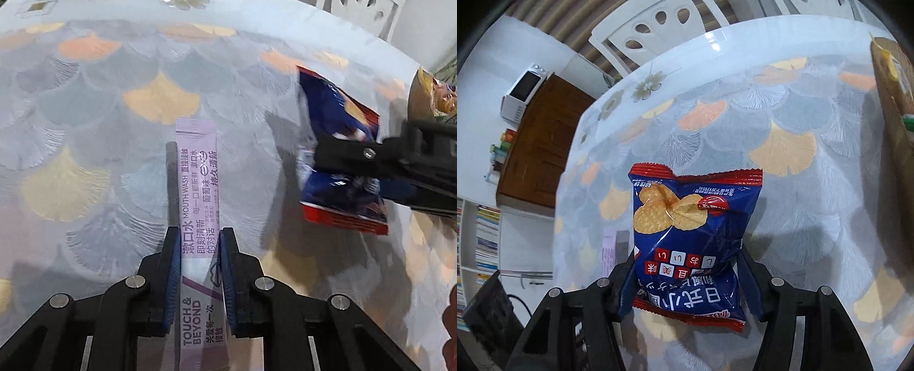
How far into the scene is the tablecloth at [47, 126], counting from the camera? Tell me briefly. Answer: Roughly 131 mm.
How far into the scene is pixel [355, 279], counting from the camera? Tell me briefly. Answer: Roughly 163 mm.
How far into the scene is the lilac mouthwash sachet at [197, 207], counting from the camera? Tell me briefly. Answer: Roughly 124 mm.
How far into the scene is pixel [139, 351], counting from the camera? Tell me briefly. Answer: Roughly 104 mm.
How far into the scene is pixel [115, 270], counting from the camera? Tell me briefly. Answer: Roughly 117 mm.
